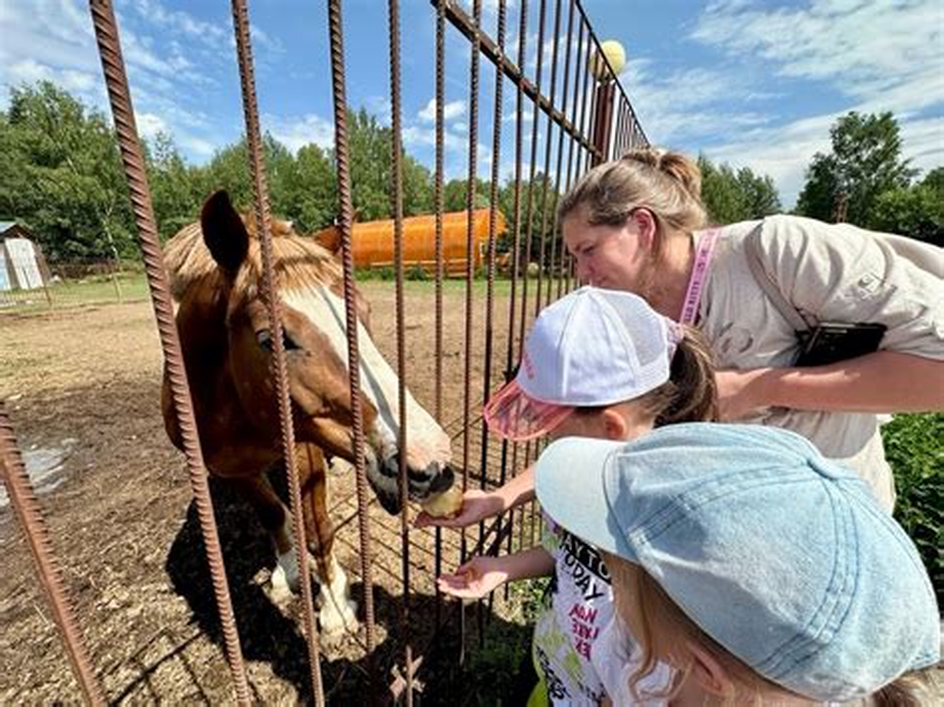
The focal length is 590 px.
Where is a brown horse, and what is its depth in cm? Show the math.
Position in the image: (311, 387)
Edges: (208, 200), (355, 622)
Apparent size = sqrt((355 - 208)**2 + (622 - 200)**2) = 447 px
Real size ~ 132.6 cm
Depth = focal length * real size / apparent size = 590 * 132.6 / 447 = 175.0 cm
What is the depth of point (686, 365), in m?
1.211
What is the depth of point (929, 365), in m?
1.231
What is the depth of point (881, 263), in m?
1.225
